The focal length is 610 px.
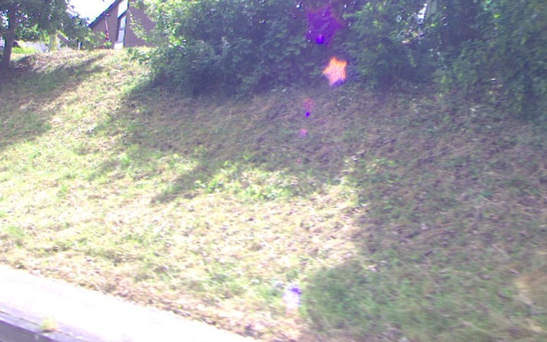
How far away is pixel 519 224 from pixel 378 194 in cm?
203

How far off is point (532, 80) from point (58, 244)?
7.45m

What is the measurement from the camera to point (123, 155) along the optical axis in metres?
11.2

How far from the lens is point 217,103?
1364 cm

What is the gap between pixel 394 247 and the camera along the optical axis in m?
6.96

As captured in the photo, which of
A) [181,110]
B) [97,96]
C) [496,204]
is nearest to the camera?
[496,204]

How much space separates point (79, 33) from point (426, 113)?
12.1 meters

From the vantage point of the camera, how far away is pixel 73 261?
7.56 meters

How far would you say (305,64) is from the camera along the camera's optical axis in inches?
534

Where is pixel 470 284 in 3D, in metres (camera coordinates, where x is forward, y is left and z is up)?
(6.01, -1.98, -1.10)

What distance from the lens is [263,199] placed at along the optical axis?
8.80 meters

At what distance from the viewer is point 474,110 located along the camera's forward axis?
10.5 meters

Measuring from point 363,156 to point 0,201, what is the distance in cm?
583

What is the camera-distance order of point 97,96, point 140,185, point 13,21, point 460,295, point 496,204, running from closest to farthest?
point 460,295 < point 496,204 < point 140,185 < point 97,96 < point 13,21

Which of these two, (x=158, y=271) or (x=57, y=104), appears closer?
(x=158, y=271)

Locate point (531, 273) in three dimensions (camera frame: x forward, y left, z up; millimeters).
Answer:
(6095, -2630, -1000)

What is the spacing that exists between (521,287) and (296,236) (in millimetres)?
2771

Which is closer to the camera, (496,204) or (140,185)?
(496,204)

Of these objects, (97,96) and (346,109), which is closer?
(346,109)

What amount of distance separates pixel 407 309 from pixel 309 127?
19.3ft

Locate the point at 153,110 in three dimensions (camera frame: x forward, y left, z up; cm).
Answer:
(1430, 278, 135)

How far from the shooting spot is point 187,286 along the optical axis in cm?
662

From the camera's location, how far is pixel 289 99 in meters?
12.9
